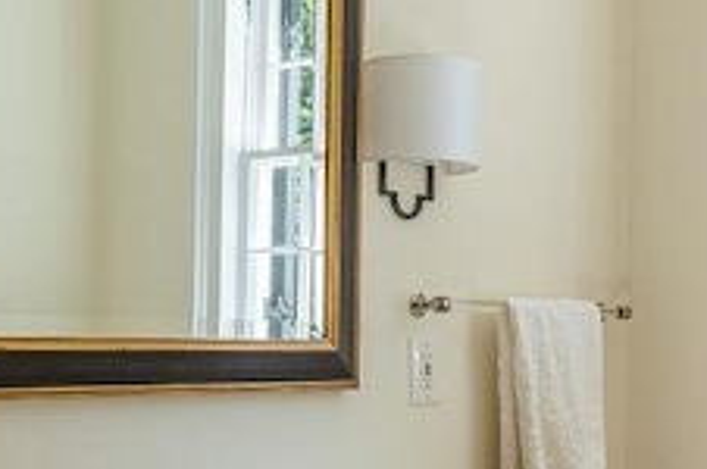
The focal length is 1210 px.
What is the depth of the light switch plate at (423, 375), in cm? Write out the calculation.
Edge pixels: (422, 334), (425, 407)
Real size ≈ 13.2 cm
Size in pixels = √((425 - 422)² + (407 - 334)²) = 73 px
Distance = focal length · real size / size in pixels = 1210 · 13.2 / 73 = 218.8 cm
